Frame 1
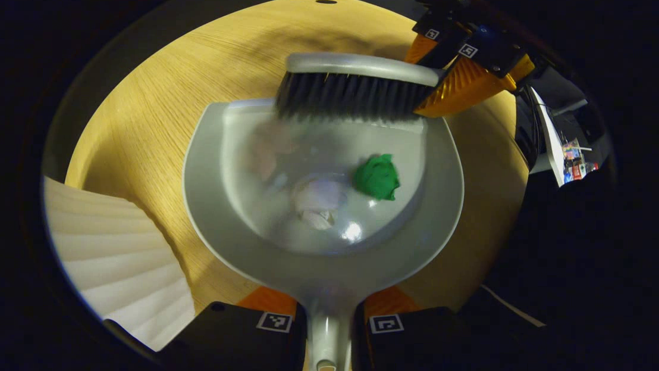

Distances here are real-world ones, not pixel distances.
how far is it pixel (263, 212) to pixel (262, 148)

about 58 millimetres

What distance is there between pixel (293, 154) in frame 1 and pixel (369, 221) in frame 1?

about 84 millimetres

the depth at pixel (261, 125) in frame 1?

about 142 millimetres

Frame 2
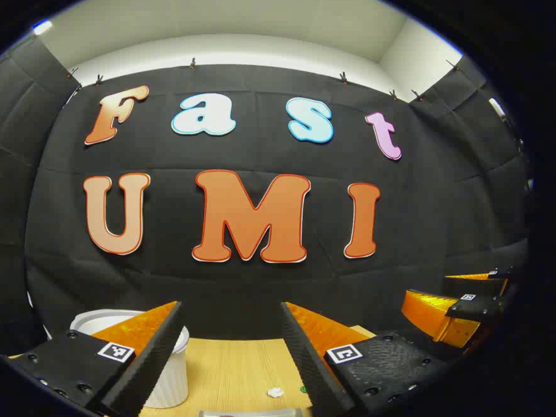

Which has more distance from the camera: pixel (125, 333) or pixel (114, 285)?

pixel (114, 285)

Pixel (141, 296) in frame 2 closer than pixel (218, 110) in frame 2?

yes

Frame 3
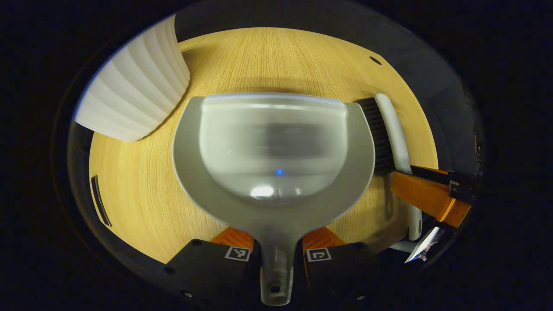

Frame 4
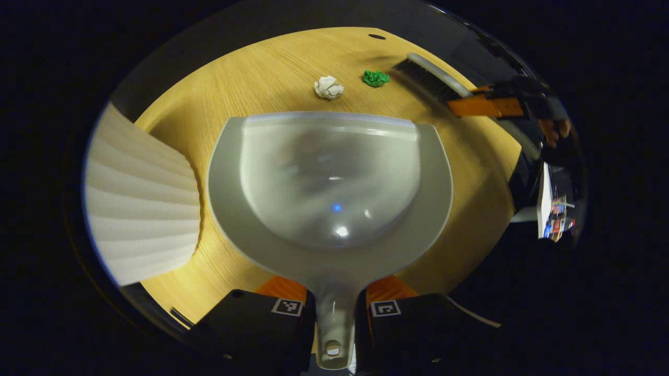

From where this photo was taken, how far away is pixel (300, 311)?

about 59 millimetres

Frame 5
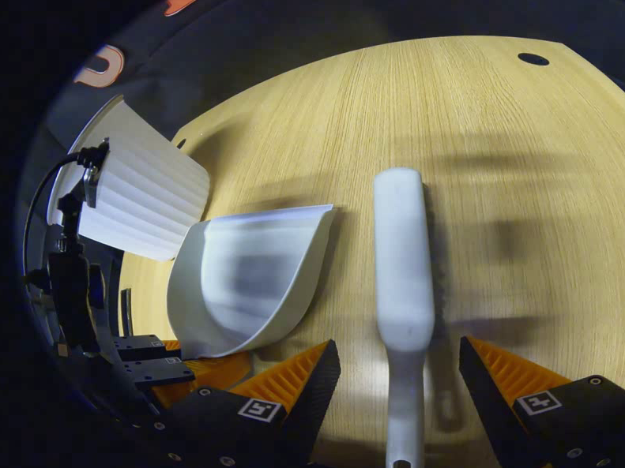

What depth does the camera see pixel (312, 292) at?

about 214 millimetres

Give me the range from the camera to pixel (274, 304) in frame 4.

about 62 millimetres

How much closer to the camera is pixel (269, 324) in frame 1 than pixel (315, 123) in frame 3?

94 millimetres

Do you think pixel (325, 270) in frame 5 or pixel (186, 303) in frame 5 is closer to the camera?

pixel (325, 270) in frame 5

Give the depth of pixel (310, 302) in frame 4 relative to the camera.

about 74 millimetres

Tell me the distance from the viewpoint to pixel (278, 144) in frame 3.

about 147 millimetres

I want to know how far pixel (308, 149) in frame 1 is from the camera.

about 145 millimetres

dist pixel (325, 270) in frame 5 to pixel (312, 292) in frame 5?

about 31 millimetres

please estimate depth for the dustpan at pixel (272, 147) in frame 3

about 146 millimetres

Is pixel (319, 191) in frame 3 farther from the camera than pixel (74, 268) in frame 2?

no

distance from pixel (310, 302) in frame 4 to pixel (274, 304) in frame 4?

about 22 millimetres

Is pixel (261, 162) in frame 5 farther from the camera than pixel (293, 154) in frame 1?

yes

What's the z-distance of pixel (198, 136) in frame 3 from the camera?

about 140 millimetres

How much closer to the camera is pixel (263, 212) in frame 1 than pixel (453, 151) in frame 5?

69 millimetres

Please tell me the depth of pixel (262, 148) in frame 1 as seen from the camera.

about 144 millimetres

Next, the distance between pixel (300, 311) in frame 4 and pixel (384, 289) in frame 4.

about 53 millimetres

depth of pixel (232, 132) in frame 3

about 145 millimetres

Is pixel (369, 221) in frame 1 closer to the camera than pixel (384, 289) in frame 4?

no

